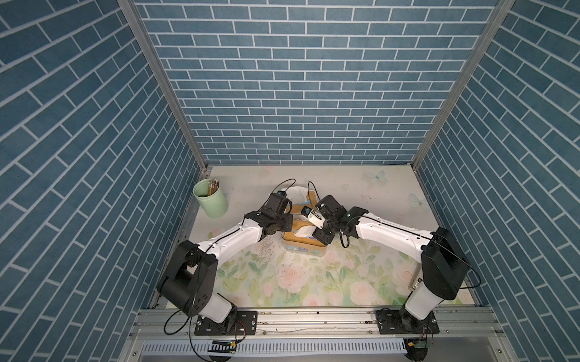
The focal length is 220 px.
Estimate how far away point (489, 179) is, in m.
0.787
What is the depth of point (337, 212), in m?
0.680
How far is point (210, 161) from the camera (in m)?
1.256
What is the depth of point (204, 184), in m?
0.974
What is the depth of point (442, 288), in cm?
46.2
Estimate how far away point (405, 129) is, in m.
1.097
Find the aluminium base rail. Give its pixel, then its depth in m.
(358, 322), 0.768 m
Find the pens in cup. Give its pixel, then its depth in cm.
(213, 185), 90.6 cm
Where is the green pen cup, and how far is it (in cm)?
(214, 204), 92.6 cm
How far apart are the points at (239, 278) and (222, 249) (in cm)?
41.9
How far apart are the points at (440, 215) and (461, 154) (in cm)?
31.1
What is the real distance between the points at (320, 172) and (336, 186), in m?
0.135
